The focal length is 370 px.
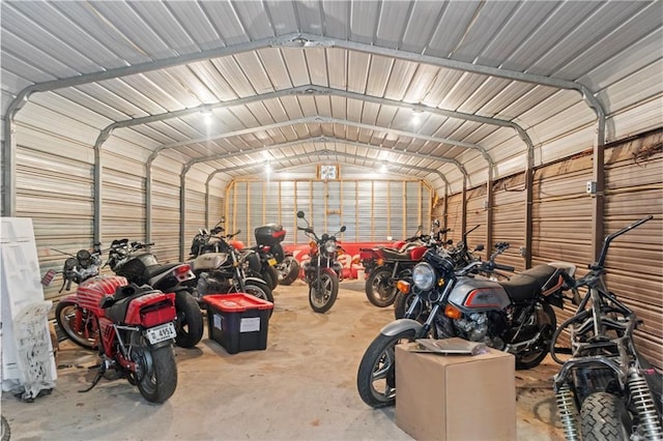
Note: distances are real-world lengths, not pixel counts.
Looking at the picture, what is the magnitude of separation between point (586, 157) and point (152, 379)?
4467 millimetres

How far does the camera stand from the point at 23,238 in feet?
10.1

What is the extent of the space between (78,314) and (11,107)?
6.69ft

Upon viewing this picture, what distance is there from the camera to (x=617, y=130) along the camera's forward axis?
10.9 feet

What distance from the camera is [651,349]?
2.91m

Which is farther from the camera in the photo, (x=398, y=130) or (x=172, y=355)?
(x=398, y=130)

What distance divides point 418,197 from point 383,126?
14.0ft

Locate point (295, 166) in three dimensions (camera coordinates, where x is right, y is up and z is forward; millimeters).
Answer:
(-973, 1481, 10125)

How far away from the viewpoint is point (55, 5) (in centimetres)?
255

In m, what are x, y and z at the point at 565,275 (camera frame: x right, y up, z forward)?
(1.86, -0.44, 2.96)

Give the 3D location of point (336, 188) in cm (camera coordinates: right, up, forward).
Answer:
(13, 87, 1020)

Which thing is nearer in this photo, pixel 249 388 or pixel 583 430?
pixel 583 430

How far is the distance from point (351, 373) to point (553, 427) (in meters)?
1.50

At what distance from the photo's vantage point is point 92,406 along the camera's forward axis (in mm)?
2578

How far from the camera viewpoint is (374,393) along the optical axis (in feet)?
8.18

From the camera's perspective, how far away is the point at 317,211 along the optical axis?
1017cm

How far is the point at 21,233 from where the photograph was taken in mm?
3076

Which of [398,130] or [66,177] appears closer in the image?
[66,177]

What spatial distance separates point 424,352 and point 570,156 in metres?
3.23

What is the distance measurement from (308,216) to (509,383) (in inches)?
325

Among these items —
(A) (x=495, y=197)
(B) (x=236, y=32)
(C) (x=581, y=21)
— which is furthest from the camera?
(A) (x=495, y=197)

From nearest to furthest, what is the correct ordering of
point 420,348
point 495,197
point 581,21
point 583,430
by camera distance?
point 583,430 < point 420,348 < point 581,21 < point 495,197

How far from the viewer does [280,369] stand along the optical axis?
330cm
